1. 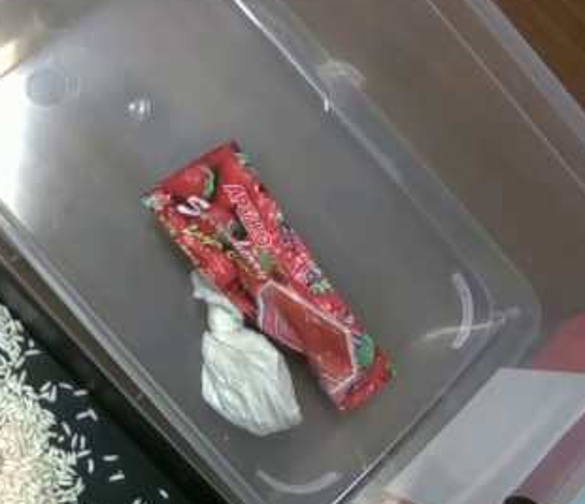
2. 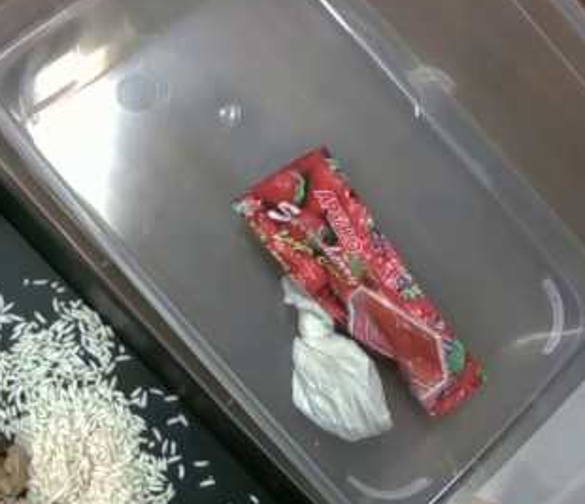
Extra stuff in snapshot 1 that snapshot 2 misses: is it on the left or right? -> right
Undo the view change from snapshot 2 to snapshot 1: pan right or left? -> left
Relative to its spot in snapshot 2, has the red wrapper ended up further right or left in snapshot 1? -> left
